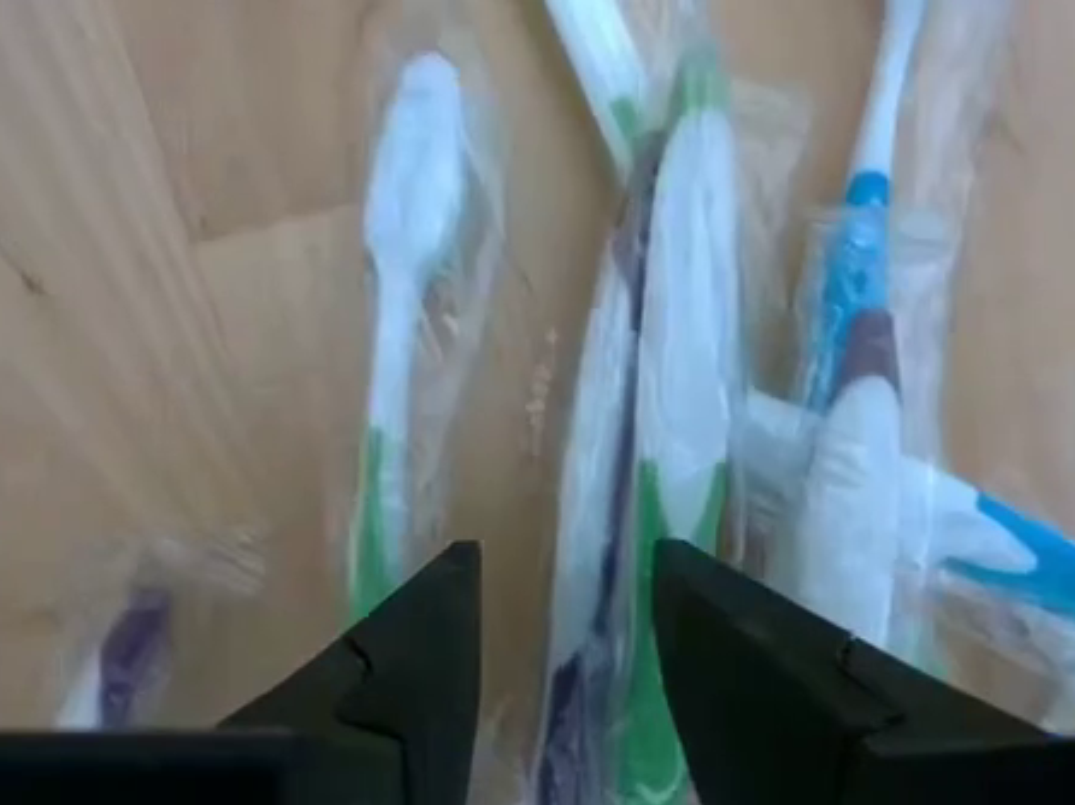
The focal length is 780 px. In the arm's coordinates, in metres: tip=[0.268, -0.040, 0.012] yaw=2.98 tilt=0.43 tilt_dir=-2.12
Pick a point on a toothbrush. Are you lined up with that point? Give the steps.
Toothbrush: at (418, 189)
Where the gripper would land: (546, 562)
Error right in the picture ≈ -0.020 m
Error up in the picture ≈ 0.058 m
Picture right, in the arm's axes = (cos(yaw), sin(yaw)) = (cos(2.98), sin(2.98)) = (-0.987, 0.161)
Picture up, in the arm's axes = (-sin(yaw), cos(yaw)) = (-0.161, -0.987)
Move = error right · picture right + error up · picture up = -0.020 · (-0.987, 0.161) + 0.058 · (-0.161, -0.987) = (0.010, -0.060) m
Target = tip + move = (0.268, -0.040) + (0.010, -0.060) = (0.278, -0.100) m
Length of the move = √(0.010² + (-0.060)²) = 0.061 m
Lined up (within 0.02 m)? 0.061 ≥ 0.02, so no
